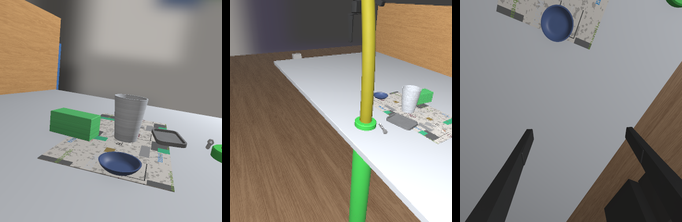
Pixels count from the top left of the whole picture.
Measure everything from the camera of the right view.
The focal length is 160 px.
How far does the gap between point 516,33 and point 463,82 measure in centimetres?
21.1

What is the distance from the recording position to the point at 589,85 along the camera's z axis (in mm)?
449

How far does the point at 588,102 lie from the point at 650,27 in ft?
0.80

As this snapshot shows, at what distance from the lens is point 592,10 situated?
375 mm

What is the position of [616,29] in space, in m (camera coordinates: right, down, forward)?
(0.112, -0.203, 0.392)

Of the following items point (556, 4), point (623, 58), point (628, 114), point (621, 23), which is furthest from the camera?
point (628, 114)

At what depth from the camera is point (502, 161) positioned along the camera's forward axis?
560mm

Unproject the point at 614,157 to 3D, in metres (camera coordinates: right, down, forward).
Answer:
(0.382, 0.410, 1.388)

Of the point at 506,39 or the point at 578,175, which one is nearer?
the point at 506,39

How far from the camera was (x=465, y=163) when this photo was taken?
0.56 m

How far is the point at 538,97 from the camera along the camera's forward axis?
1.524ft

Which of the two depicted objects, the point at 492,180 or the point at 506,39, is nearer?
the point at 506,39

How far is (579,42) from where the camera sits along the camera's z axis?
1.323 feet

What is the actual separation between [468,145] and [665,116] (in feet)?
4.22

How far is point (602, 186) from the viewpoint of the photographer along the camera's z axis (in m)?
1.52

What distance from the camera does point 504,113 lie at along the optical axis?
1.593 feet

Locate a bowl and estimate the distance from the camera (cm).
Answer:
(557,23), 38.3 cm

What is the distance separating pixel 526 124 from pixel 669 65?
1.460ft
